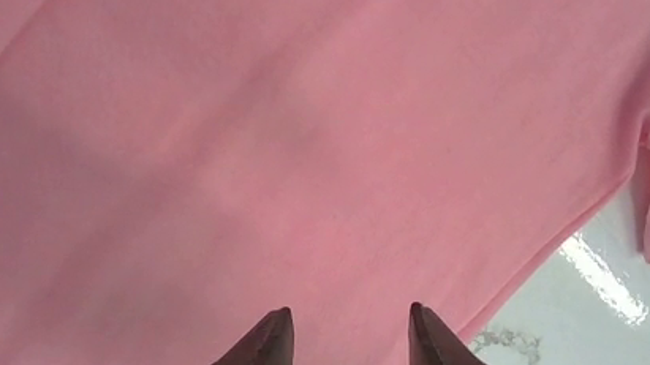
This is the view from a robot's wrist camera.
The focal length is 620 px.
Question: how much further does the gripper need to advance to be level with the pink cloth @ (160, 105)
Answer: 2 in.

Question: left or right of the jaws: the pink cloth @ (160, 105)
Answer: Left.

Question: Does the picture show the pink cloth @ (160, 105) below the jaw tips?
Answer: No.

